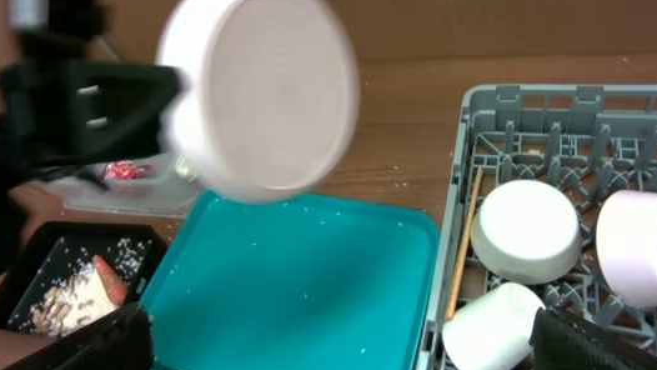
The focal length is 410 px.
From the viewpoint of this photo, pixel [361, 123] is 708 mm away.
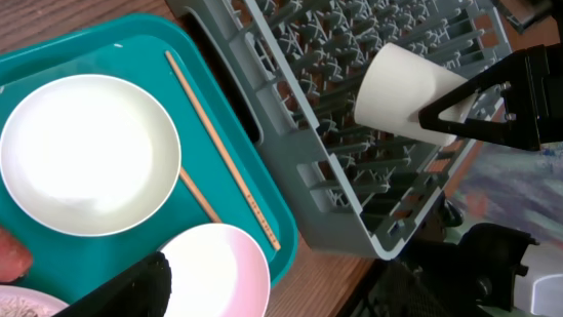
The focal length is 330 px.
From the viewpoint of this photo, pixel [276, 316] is 375 mm away.
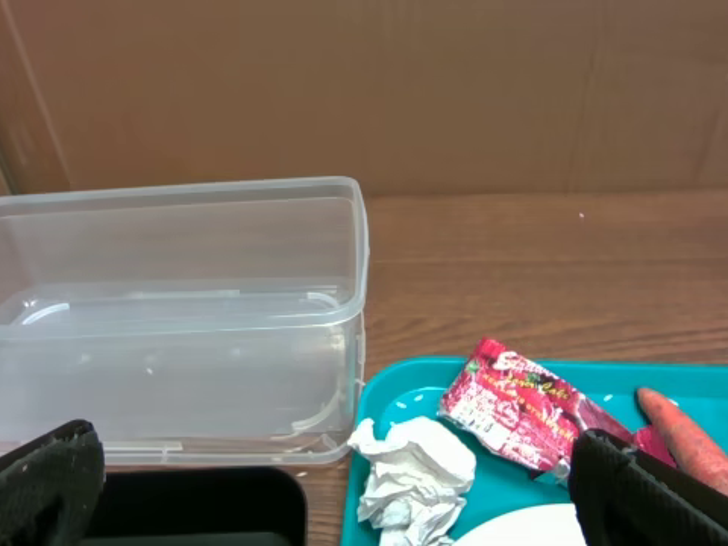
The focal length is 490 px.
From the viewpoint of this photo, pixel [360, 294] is 250 mm away.
